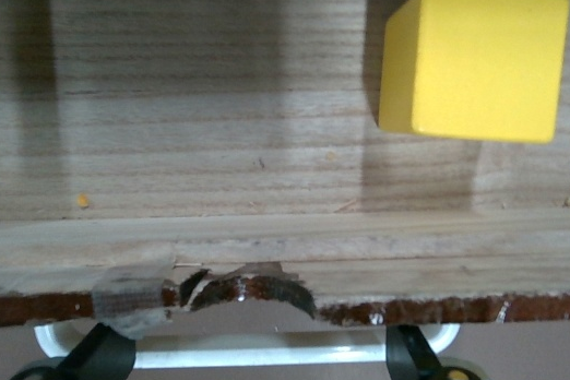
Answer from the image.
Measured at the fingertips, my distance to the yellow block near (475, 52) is 12.9cm.
